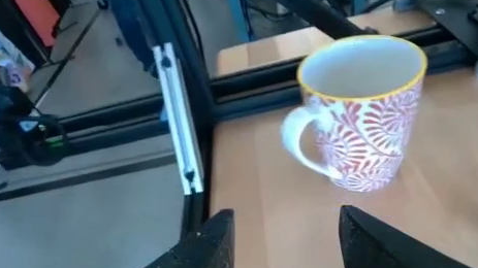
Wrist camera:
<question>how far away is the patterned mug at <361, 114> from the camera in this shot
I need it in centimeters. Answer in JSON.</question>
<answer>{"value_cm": 21.9}</answer>
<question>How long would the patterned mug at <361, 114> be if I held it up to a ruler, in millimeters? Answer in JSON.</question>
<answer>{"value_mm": 117}</answer>
